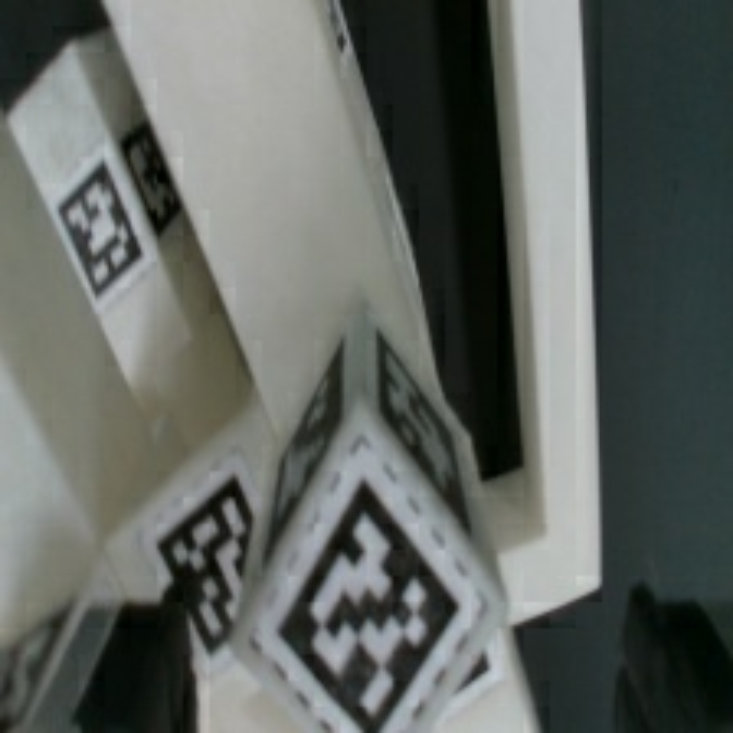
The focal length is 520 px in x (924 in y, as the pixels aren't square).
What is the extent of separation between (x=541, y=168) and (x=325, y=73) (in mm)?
99

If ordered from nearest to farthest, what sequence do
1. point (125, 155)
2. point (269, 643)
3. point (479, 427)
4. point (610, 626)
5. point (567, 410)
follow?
point (269, 643)
point (125, 155)
point (567, 410)
point (479, 427)
point (610, 626)

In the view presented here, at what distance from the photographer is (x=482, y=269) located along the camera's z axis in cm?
20.4

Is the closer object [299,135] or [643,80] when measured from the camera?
[299,135]

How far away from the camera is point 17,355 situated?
104mm

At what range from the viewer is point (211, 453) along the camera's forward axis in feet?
0.352

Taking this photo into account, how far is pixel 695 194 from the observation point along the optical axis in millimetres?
201

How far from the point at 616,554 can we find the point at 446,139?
0.134 metres

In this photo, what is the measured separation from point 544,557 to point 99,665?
0.548ft

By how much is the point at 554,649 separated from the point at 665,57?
0.152 meters

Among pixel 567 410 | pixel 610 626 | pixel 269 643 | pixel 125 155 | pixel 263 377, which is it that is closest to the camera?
pixel 269 643

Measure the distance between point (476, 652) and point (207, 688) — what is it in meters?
0.071

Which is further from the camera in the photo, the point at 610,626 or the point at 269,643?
the point at 610,626

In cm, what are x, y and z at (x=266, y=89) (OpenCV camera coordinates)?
(-1.8, -2.7, 9.0)

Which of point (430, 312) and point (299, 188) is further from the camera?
point (430, 312)

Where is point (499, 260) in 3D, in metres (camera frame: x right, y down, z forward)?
(0.050, -0.022, 0.204)

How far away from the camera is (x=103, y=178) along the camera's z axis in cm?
16.4

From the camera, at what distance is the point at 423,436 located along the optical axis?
0.086 metres

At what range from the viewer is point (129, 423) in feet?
0.427

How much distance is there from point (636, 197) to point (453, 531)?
0.162 meters

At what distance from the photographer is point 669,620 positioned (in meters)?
0.074

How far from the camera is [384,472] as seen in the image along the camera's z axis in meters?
0.073

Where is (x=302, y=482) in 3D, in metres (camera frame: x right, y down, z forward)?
(-0.011, 0.011, 0.081)
